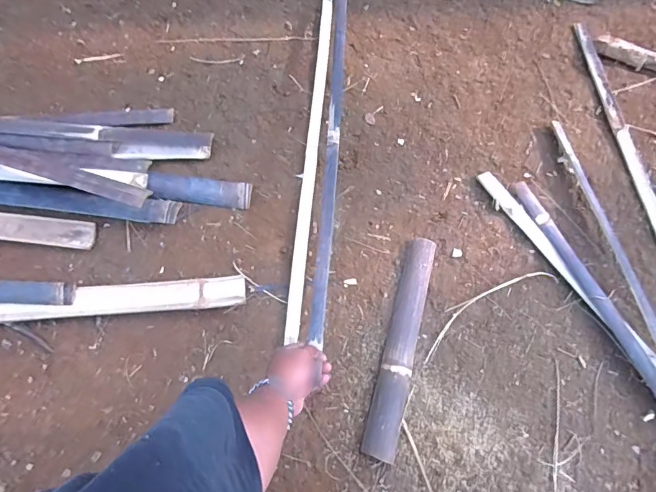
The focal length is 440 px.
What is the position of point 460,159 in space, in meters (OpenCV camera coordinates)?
(0.291, -0.191, 0.981)

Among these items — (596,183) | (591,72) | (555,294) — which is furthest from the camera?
(591,72)

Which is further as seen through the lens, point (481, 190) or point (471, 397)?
point (481, 190)

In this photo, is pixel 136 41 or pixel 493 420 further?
pixel 136 41

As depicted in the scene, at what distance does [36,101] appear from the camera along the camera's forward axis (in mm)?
939

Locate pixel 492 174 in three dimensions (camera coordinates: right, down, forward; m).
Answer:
(0.354, -0.154, 0.958)

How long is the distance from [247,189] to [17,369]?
522 millimetres

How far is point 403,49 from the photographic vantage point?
1.09 m

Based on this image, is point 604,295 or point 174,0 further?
point 174,0

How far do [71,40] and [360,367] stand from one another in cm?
98.0

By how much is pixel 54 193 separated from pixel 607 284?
1.10 m

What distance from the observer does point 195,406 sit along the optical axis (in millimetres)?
286

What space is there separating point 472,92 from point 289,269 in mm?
613

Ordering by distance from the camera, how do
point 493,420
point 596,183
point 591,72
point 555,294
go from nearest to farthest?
1. point 493,420
2. point 555,294
3. point 596,183
4. point 591,72

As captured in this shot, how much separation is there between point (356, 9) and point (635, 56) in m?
0.69

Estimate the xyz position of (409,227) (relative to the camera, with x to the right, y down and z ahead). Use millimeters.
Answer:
(166, -39, 905)

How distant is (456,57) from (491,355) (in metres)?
0.71

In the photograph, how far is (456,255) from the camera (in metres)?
0.88

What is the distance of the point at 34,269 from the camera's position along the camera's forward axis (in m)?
0.82

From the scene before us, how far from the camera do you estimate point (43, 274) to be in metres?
0.83

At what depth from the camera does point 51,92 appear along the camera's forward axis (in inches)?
37.55

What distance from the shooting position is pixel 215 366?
2.549 ft

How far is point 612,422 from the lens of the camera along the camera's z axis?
0.78m
